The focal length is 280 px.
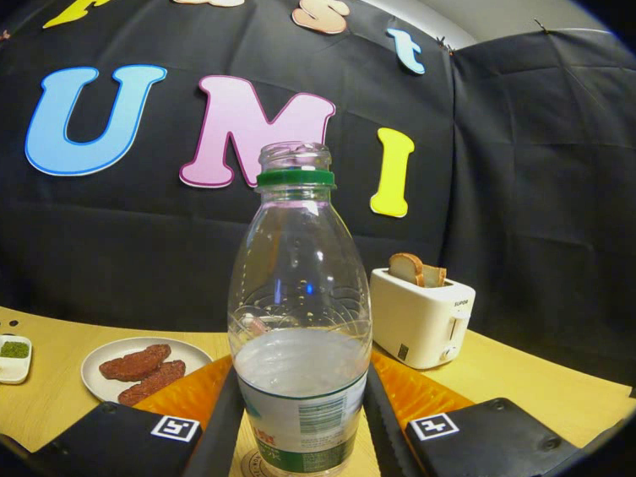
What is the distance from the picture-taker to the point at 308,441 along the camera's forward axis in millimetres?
92

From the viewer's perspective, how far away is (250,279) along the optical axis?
0.097 meters

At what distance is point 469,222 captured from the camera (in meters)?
0.965

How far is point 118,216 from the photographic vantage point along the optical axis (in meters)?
0.438

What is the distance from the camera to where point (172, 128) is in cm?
47.3

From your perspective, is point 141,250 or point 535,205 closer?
point 141,250

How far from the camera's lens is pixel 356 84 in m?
0.710

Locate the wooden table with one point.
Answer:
(520, 383)

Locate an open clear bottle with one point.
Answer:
[301,333]

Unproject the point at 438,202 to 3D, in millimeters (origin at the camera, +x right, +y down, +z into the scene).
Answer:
(445, -154, 945)

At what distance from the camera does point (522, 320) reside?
2.459ft

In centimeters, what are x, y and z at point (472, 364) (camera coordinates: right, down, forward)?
(30.5, 27.9, 42.7)

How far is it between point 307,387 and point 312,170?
0.092 m

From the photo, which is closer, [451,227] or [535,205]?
[535,205]

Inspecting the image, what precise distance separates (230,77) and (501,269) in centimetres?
109.3

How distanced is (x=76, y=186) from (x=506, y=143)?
1.344 metres

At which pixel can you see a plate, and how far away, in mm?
[98,379], 238 mm

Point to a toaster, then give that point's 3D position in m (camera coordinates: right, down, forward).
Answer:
(423, 316), at (0.171, 0.142, 0.407)

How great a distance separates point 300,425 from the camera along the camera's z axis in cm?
9.0

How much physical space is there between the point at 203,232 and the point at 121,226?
6.87 inches

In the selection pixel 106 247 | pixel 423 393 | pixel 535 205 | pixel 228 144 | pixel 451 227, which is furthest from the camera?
pixel 451 227
